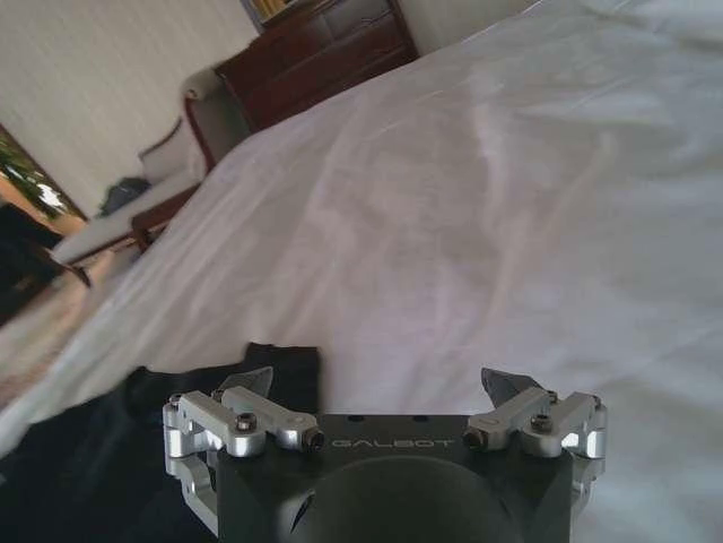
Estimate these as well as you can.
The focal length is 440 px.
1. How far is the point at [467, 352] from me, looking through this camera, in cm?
30.6 centimetres
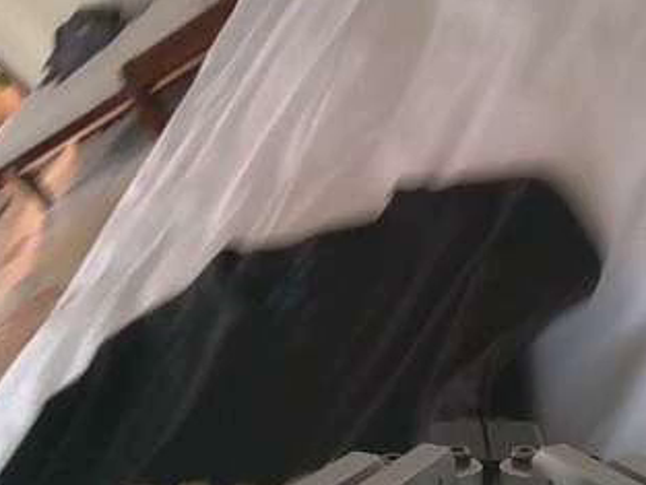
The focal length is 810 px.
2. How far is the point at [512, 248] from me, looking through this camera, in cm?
41.7 centimetres
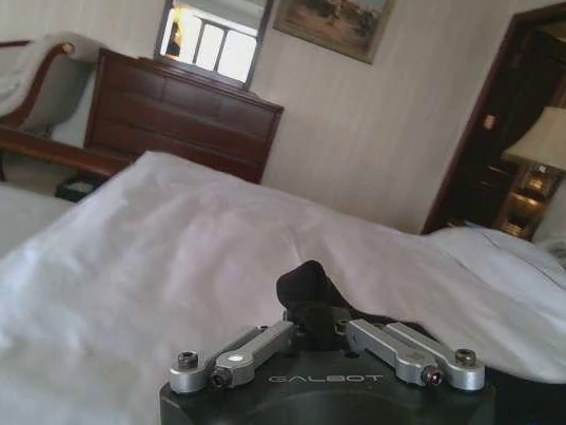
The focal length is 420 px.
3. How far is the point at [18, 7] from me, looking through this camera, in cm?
277.9 centimetres
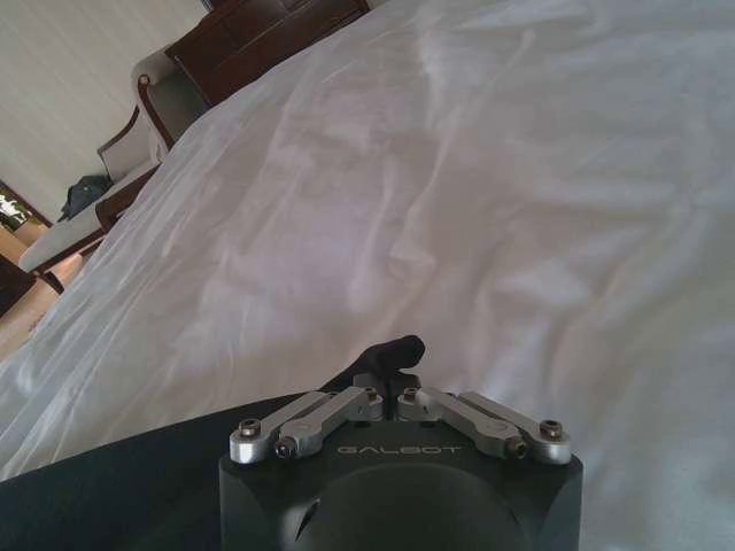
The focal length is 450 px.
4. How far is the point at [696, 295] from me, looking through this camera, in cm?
19.3 centimetres
